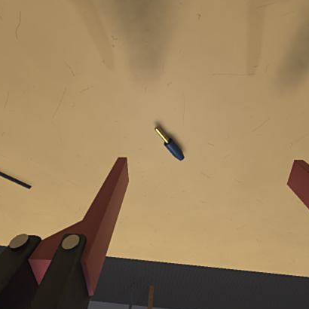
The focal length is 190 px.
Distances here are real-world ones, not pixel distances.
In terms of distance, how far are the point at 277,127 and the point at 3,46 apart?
0.710 feet

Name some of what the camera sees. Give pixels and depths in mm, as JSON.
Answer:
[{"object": "plug", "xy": [170, 144], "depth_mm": 167}]

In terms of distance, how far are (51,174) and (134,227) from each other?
12.9 cm

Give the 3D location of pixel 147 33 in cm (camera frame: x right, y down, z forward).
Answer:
(-0.5, -7.9, 11.8)

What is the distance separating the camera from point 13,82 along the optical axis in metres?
0.154

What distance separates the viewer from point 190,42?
11.9 centimetres

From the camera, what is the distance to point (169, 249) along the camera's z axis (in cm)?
31.5

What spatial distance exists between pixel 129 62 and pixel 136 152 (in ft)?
0.279

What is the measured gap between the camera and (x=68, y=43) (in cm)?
12.8

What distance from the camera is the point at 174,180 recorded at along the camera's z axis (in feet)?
0.690

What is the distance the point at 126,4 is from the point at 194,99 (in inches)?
3.04

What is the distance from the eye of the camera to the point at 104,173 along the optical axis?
0.704 ft

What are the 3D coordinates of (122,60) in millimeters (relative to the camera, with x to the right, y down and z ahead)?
(-23, -67, 132)

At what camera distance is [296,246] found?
27.4 centimetres

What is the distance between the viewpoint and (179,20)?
11.1cm
